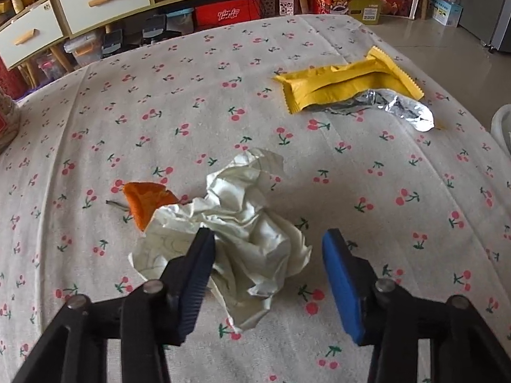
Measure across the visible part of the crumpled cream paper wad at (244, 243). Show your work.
Physical span ≈ 5.3 cm
Opposite edges: (191, 200), (287, 278)
Span in pixels = √((287 - 191)² + (278 - 200)²) = 124 px
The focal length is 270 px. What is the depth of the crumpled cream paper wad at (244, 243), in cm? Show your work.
Distance from the camera = focal length · physical span / span in pixels = 270 · 5.3 / 124 = 11.5 cm
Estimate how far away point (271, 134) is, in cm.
19.7
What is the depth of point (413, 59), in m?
0.86
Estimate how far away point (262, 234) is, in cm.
10.7
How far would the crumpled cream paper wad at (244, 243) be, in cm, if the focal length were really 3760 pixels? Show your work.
Distance from the camera = focal length · physical span / span in pixels = 3760 · 5.3 / 124 = 160.7 cm
